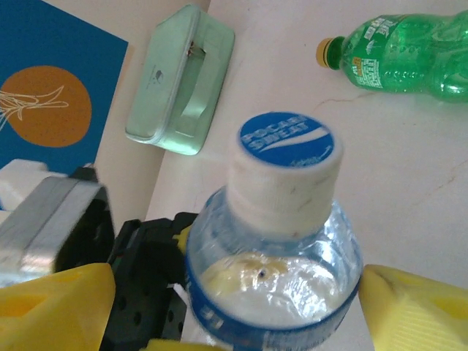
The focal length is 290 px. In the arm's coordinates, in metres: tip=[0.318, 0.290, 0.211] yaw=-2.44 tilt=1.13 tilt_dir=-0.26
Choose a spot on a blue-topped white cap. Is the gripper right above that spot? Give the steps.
Blue-topped white cap: at (287, 142)
Spot straight below the gripper: (440, 282)
Error right in the image ≈ 0.032 m (measured parallel to the ground, though from here the point appears left of the landing spot)
Error up in the image ≈ 0.033 m
Image right, in the arm's axes = (cos(yaw), sin(yaw)) = (cos(-2.44), sin(-2.44)) = (-0.764, -0.645)
Image up, in the arm's axes = (-sin(yaw), cos(yaw)) = (0.645, -0.764)
Move = error right · image right + error up · image up = 0.032 · (-0.764, -0.645) + 0.033 · (0.645, -0.764) = (-0.003, -0.046) m
New position = tip + move = (0.318, 0.290) + (-0.003, -0.046) = (0.315, 0.244) m
Length of the move = √((-0.003)² + (-0.046)²) = 0.046 m
Lined up (within 0.02 m)? 0.046 ≥ 0.02, so no
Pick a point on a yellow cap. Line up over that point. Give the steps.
Yellow cap: at (324, 48)
Spot straight below the gripper: (440, 282)
Error right in the image ≈ -0.041 m
Error up in the image ≈ 0.224 m
Image right, in the arm's axes = (cos(yaw), sin(yaw)) = (cos(-2.44), sin(-2.44)) = (-0.764, -0.645)
Image up, in the arm's axes = (-sin(yaw), cos(yaw)) = (0.645, -0.764)
Move = error right · image right + error up · image up = -0.041 · (-0.764, -0.645) + 0.224 · (0.645, -0.764) = (0.176, -0.145) m
New position = tip + move = (0.318, 0.290) + (0.176, -0.145) = (0.494, 0.145) m
Length of the move = √(0.176² + (-0.145)²) = 0.228 m
Already lined up (within 0.02 m)? 0.228 ≥ 0.02, so no
